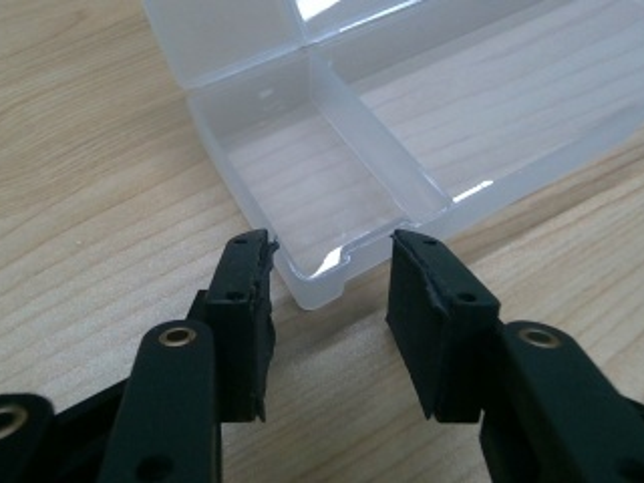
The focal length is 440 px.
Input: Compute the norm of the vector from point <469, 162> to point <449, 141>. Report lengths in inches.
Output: Approx. 0.4 in.
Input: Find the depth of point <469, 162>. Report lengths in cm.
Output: Approx. 14.1 cm.
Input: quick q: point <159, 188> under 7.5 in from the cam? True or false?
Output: True.
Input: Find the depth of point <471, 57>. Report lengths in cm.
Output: Approx. 16.5 cm.
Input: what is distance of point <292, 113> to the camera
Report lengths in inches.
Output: Approx. 5.7 in.
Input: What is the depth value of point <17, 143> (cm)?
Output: Approx. 14.2 cm.
